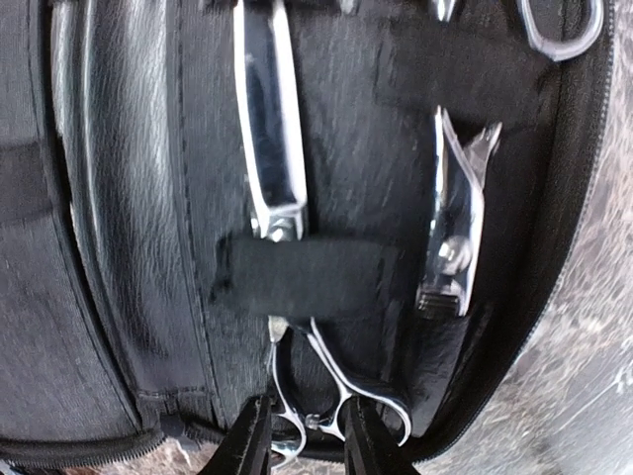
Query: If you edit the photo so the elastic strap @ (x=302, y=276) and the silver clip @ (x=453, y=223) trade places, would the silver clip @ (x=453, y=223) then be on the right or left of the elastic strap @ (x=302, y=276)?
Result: left
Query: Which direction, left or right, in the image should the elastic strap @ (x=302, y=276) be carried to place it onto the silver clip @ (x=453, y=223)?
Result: right
